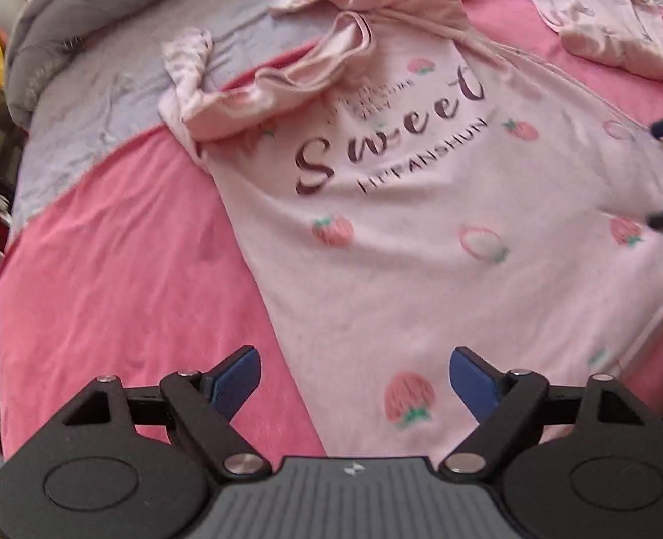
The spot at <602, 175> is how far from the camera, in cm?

24.6 centimetres or so.

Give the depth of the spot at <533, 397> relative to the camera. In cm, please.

Estimated at 7.9 centimetres.

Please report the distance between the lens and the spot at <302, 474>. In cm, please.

It's roughly 5.9 centimetres from the lens.

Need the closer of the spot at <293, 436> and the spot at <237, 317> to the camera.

the spot at <293, 436>

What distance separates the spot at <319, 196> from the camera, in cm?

The camera is 29.2 centimetres from the spot at <319, 196>.

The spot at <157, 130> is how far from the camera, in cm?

The depth is 39.7 centimetres.

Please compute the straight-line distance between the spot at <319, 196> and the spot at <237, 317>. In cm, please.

Roughly 11.2 centimetres.

